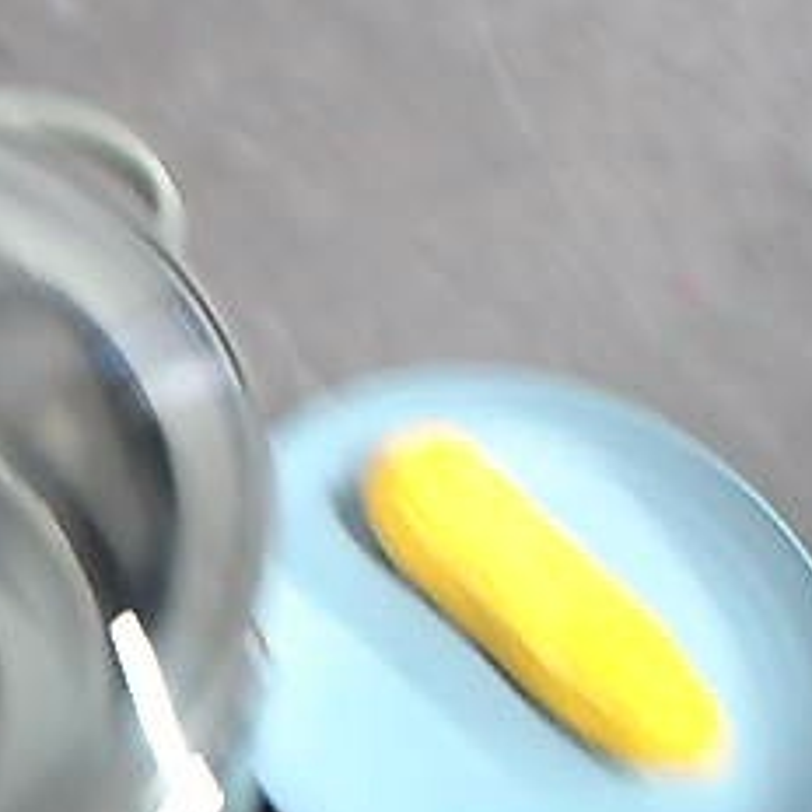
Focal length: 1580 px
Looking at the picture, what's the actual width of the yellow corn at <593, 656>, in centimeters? about 4.4 cm
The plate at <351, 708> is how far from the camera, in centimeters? about 46.2 cm
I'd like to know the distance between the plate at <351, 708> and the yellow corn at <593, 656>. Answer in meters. about 0.072 m
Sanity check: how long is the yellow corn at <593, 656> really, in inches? about 5.5 in
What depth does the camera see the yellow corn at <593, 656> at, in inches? about 18.1 in
